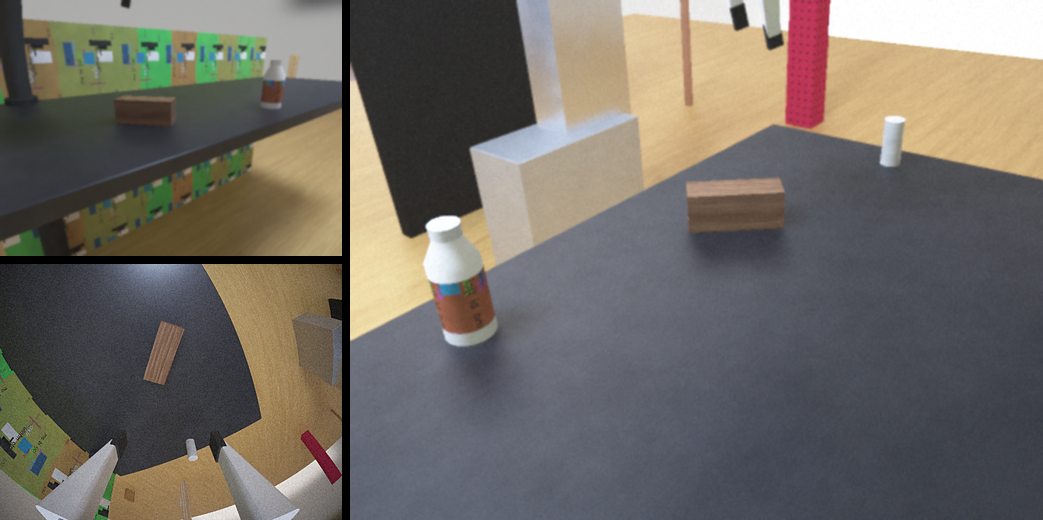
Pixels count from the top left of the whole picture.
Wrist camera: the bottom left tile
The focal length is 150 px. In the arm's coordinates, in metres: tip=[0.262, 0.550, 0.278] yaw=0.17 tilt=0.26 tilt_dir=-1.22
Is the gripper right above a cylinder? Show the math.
Cylinder: pixel (191, 449)
Where the gripper would land: (165, 371)
Error right in the picture ≈ 0.079 m
Error up in the picture ≈ -0.253 m
Picture right, in the arm's axes = (cos(yaw), sin(yaw)) = (cos(0.17), sin(0.17)) = (0.986, 0.169)
Picture up, in the arm's axes = (-sin(yaw), cos(yaw)) = (-0.169, 0.986)
Move = error right · picture right + error up · picture up = 0.079 · (0.986, 0.169) + (-0.253) · (-0.169, 0.986) = (0.121, -0.236) m
Goal = tip + move = (0.262, 0.550) + (0.121, -0.236) = (0.383, 0.314) m
Distance to move = √(0.121² + (-0.236)²) = 0.265 m
Lined up (within 0.02 m)? 0.265 ≥ 0.02, so no
